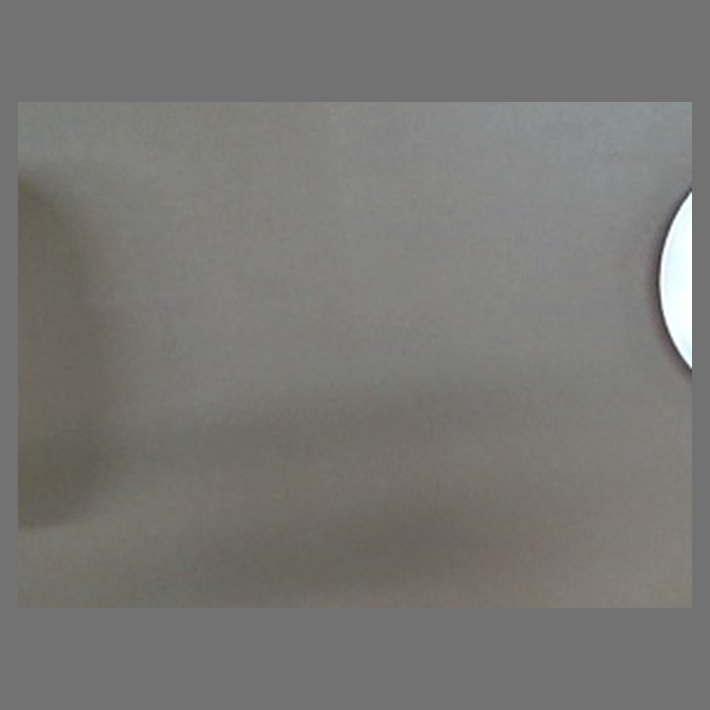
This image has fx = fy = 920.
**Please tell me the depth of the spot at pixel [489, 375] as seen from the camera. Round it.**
Looks like 64 centimeters.

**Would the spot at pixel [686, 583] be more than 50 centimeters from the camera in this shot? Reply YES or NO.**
YES.

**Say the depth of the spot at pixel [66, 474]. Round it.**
70 centimeters from the camera.

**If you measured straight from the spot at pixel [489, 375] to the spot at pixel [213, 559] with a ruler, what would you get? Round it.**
Just about 25 centimeters.

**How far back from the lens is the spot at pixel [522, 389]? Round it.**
Maybe 64 centimeters.

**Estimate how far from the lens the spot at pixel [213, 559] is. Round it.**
I'd estimate 69 centimeters.

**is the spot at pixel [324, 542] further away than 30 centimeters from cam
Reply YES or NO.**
YES.

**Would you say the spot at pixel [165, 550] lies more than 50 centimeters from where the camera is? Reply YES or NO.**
YES.

